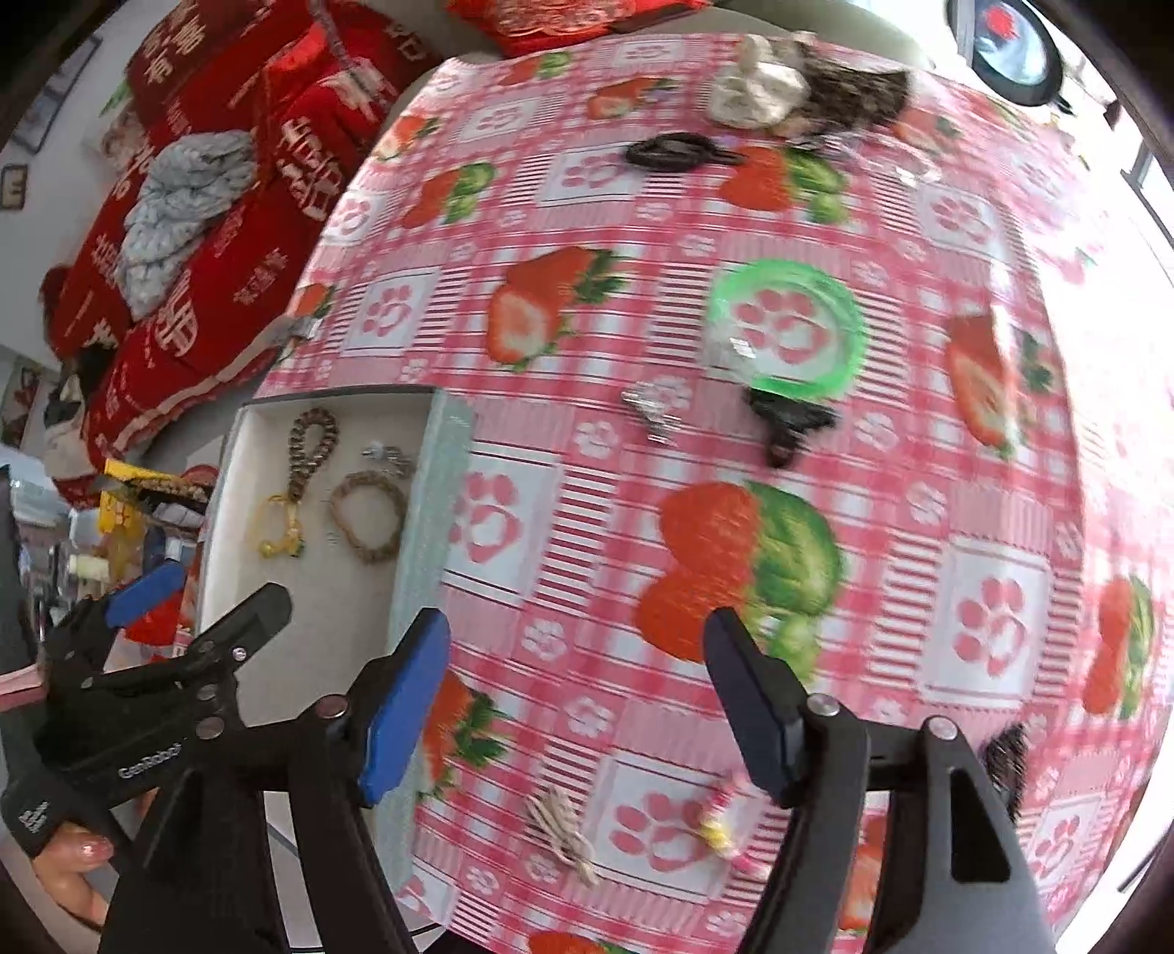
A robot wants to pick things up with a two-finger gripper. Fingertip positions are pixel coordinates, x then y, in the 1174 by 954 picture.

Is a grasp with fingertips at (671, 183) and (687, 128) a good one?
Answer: Yes

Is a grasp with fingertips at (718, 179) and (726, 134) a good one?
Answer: No

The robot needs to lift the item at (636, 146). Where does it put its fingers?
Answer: [[613, 163], [734, 146]]

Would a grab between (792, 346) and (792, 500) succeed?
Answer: Yes

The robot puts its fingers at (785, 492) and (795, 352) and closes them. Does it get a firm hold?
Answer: Yes

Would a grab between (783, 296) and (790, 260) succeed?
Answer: Yes

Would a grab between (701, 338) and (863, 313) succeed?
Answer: Yes

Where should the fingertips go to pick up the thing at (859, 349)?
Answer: [[794, 299], [801, 261]]

